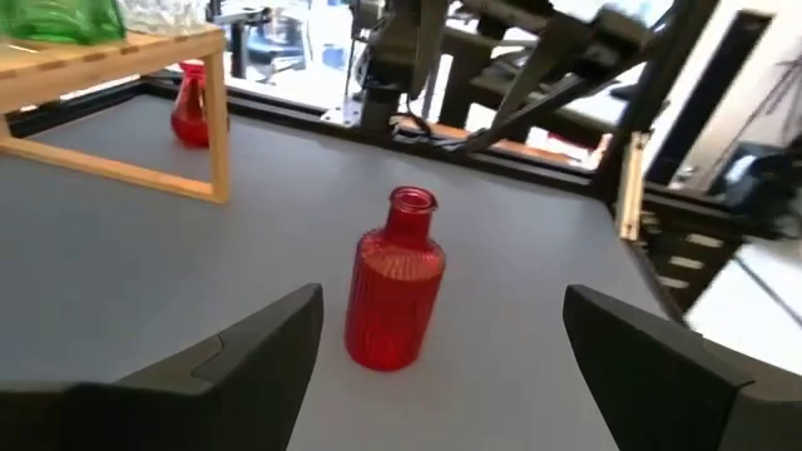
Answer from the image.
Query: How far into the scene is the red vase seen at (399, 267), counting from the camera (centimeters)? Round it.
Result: 25
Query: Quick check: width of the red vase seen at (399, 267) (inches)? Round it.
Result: 2
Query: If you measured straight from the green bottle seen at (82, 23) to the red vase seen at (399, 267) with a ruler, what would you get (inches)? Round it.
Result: 9
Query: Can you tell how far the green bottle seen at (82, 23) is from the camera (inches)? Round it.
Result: 9
